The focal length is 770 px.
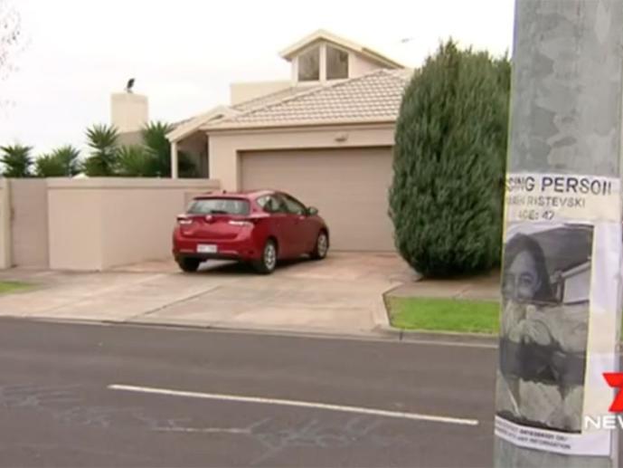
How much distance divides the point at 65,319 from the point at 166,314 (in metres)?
1.54

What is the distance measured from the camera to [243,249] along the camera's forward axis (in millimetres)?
15671

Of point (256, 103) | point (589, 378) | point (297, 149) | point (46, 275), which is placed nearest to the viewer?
point (589, 378)

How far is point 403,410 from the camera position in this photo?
21.9ft

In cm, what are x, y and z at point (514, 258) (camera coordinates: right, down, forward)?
(54, 7, 210)

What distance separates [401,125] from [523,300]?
43.9 feet

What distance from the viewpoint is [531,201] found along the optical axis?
2.06 meters

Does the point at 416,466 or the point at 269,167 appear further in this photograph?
the point at 269,167

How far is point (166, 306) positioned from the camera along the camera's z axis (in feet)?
41.5

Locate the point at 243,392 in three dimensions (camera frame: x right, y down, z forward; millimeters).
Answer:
(-635, 1479, 7216)

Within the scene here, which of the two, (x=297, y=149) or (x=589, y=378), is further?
(x=297, y=149)

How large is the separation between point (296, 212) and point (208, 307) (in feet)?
17.9

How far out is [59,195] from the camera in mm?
17665

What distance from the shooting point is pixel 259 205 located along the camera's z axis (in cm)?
1622

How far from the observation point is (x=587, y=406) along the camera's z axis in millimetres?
2070

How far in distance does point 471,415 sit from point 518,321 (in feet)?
15.4

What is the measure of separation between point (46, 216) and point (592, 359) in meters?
17.6

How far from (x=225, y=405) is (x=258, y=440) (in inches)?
40.9

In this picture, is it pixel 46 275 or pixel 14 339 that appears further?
pixel 46 275

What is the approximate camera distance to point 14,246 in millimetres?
18400

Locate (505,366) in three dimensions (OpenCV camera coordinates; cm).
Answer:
(53, 37, 217)

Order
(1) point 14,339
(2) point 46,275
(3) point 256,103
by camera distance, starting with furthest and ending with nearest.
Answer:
(3) point 256,103
(2) point 46,275
(1) point 14,339

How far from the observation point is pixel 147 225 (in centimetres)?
1900
